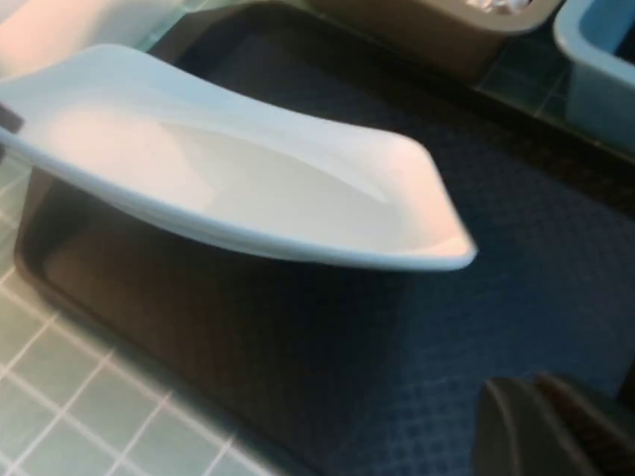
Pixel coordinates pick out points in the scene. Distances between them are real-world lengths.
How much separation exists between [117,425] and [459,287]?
23.2 centimetres

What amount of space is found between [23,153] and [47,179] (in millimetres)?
198

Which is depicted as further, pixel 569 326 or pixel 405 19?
pixel 405 19

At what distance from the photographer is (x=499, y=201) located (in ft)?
1.569

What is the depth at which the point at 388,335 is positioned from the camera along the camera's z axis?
42.8 centimetres

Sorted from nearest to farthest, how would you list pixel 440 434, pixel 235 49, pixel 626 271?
1. pixel 440 434
2. pixel 626 271
3. pixel 235 49

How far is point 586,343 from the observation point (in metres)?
0.428

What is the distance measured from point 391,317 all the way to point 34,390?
0.747 ft

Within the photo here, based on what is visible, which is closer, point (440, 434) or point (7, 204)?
point (440, 434)

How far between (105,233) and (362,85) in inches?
8.88

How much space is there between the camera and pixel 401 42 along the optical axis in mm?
525

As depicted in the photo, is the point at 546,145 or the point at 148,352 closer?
the point at 148,352

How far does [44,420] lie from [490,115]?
1.221 feet

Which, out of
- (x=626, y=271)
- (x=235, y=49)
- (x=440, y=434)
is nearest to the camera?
(x=440, y=434)

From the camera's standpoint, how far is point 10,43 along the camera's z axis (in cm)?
42.4

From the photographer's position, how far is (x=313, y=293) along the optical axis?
0.442 metres

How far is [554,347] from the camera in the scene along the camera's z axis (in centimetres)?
42.6

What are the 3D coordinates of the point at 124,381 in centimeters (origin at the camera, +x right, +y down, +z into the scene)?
(-12.0, 8.9, 41.4)

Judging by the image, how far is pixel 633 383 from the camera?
41.1cm

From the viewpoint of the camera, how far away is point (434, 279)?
44.9 centimetres

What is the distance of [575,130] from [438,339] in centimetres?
20.1

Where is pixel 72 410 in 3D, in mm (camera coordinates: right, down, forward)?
(-149, 105, 403)

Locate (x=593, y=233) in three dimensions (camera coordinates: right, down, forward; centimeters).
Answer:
(18.5, -0.3, 46.7)
